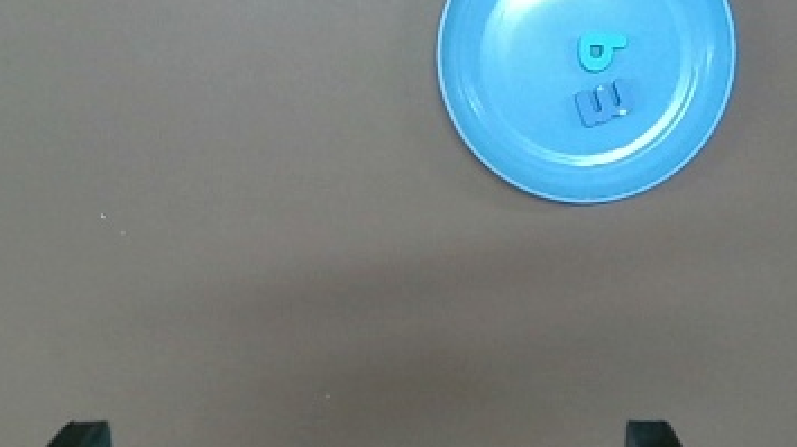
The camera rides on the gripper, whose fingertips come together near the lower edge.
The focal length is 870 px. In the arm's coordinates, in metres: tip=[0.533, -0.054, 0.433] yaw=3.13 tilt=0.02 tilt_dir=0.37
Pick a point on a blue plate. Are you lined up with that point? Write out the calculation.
Blue plate: pixel (587, 86)
Going straight down, the gripper lands at: (424, 143)
Gap right in the picture ≈ 0.111 m
Gap up in the picture ≈ 0.037 m
Picture right, in the arm's axes = (cos(yaw), sin(yaw)) = (cos(3.13), sin(3.13)) = (-1.000, 0.012)
Picture up, in the arm's axes = (-sin(yaw), cos(yaw)) = (-0.012, -1.000)
Move = gap right * picture right + gap up * picture up = 0.111 * (-1.000, 0.012) + 0.037 * (-0.012, -1.000) = (-0.111, -0.036) m
Goal = tip + move = (0.533, -0.054) + (-0.111, -0.036) = (0.422, -0.090) m
Length of the move = sqrt((-0.111)^2 + (-0.036)^2) = 0.117 m
Lined up (within 0.02 m)? 0.117 >= 0.02, so no
